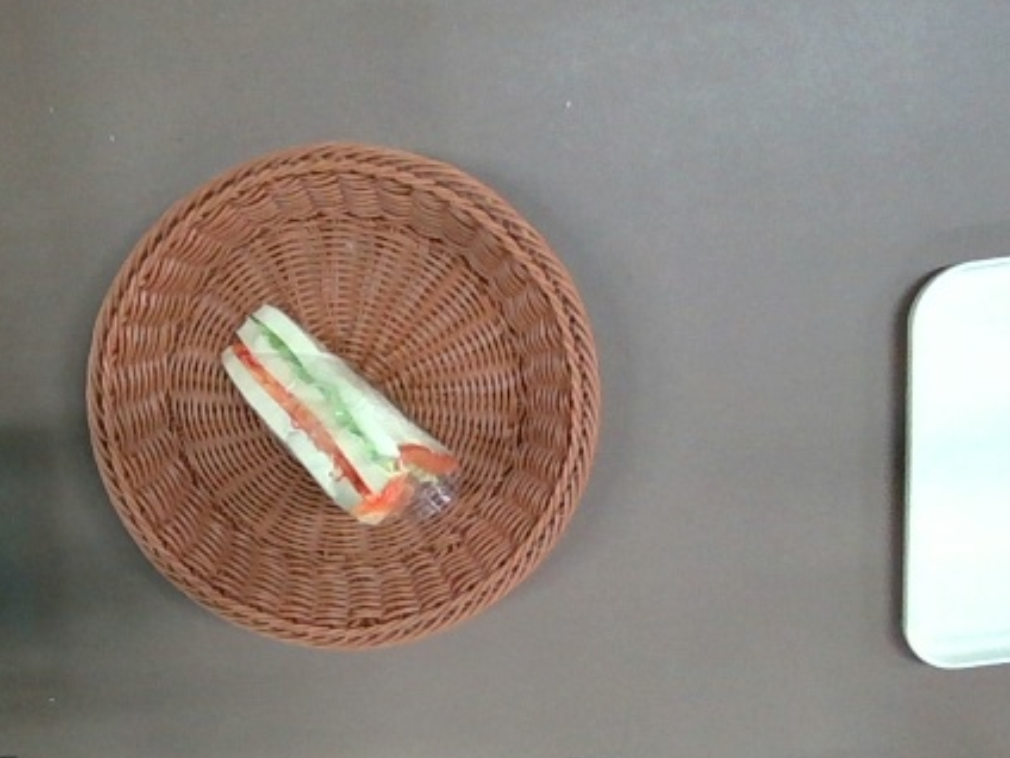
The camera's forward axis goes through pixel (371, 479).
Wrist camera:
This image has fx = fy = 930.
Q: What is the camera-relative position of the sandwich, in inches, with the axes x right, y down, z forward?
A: -0.8, -1.4, 19.1
